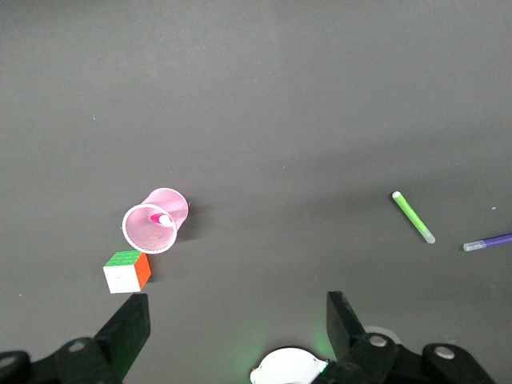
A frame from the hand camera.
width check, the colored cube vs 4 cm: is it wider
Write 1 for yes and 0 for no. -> 1
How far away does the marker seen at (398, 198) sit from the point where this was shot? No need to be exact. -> 56 cm
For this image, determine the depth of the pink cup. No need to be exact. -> 57 cm
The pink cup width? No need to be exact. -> 8 cm
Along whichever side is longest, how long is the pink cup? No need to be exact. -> 13 cm
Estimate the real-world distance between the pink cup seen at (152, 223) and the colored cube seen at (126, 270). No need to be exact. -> 10 cm
